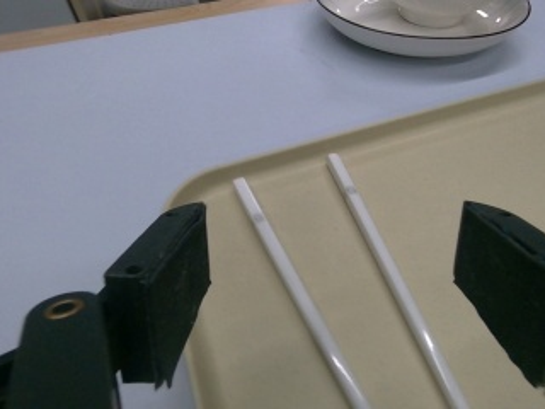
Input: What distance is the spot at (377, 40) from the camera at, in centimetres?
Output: 26.8
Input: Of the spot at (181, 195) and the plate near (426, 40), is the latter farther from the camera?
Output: Yes.
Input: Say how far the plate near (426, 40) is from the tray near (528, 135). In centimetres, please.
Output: 9.5
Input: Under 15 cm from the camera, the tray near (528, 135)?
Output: No.
